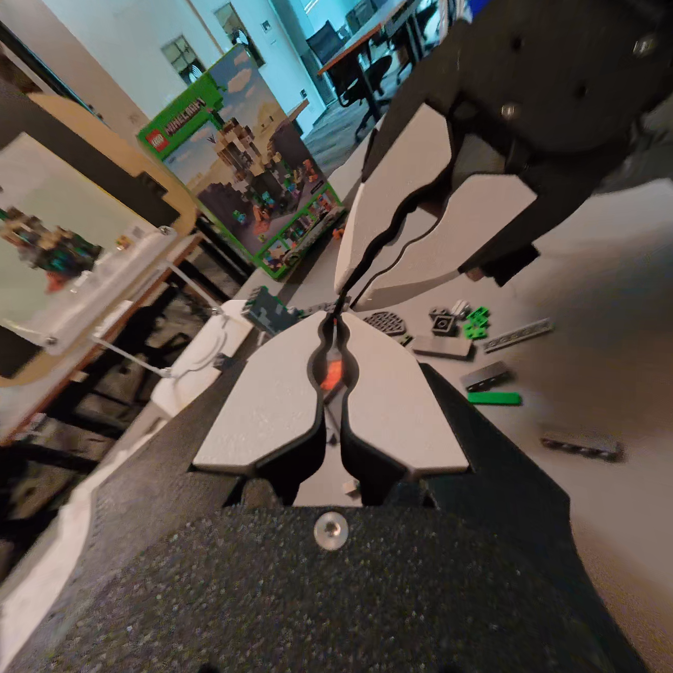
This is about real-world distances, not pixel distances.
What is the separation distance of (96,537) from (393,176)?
15.4 centimetres

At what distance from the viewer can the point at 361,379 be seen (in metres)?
0.09

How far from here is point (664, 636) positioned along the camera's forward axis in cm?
11.3

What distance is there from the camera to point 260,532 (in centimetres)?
4.9

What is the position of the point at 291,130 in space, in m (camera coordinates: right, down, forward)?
(-0.072, -0.326, 0.447)

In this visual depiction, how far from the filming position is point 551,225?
116 mm

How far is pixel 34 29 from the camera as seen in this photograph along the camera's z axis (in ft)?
10.26

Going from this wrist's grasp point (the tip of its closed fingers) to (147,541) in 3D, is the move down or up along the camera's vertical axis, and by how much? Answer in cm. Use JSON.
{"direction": "down", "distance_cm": 4.6}

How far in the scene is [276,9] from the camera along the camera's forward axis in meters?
4.57

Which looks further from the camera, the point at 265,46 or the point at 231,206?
the point at 265,46

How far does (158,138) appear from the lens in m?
0.37

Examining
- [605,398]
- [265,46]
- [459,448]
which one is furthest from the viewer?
[265,46]

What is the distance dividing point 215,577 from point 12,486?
1916 millimetres

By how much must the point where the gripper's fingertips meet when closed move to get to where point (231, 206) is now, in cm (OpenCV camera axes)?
(-16.3, -19.3, 29.7)

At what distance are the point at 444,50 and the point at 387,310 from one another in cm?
21.4

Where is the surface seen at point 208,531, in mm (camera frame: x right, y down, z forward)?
(-22, 33, 49)

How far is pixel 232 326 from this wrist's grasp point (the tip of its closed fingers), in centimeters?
39.5

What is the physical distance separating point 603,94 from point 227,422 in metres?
0.17

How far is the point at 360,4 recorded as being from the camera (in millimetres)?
4379

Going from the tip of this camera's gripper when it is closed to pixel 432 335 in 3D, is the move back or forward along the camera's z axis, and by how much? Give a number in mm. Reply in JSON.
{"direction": "forward", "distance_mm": 117}

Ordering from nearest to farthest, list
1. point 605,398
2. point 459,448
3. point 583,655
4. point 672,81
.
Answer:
1. point 583,655
2. point 459,448
3. point 672,81
4. point 605,398

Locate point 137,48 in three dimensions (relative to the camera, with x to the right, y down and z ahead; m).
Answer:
(-2.511, -3.628, 3.558)

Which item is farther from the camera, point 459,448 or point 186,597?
point 459,448

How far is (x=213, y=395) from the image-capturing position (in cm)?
8.1

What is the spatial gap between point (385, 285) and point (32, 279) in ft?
1.43

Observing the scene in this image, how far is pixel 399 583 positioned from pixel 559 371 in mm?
201

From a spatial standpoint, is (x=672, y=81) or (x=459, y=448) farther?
(x=672, y=81)
